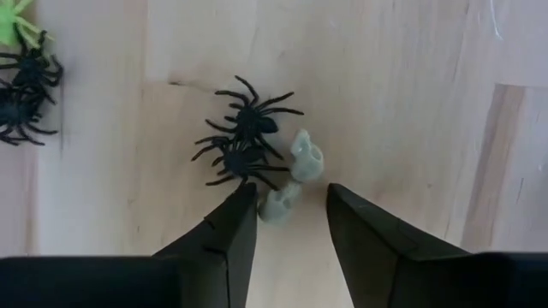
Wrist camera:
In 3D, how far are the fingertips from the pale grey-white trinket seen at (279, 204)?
0.8 cm.
